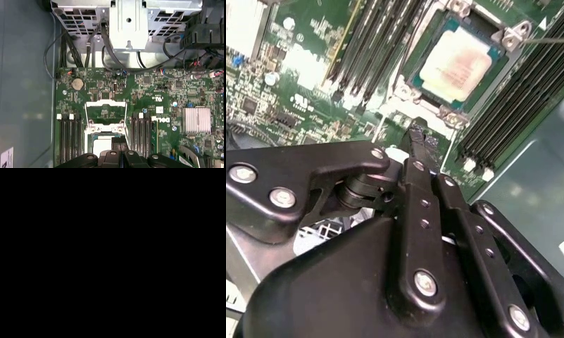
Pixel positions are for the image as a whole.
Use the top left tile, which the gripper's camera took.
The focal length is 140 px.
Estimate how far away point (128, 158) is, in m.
0.098
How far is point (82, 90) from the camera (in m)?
0.246
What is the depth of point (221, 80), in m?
0.252
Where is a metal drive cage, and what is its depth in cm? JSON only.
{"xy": [127, 21], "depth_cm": 17.4}
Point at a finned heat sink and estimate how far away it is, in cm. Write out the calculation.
Position in the image: (196, 119)
Endpoints: (183, 120), (210, 119)
Span in pixels = √((210 − 183)² + (120 − 119)²) = 27 px
Actual span ≈ 4.7 cm
Depth = focal length × actual span ÷ span in pixels = 140 × 4.7 ÷ 27 = 24.4 cm
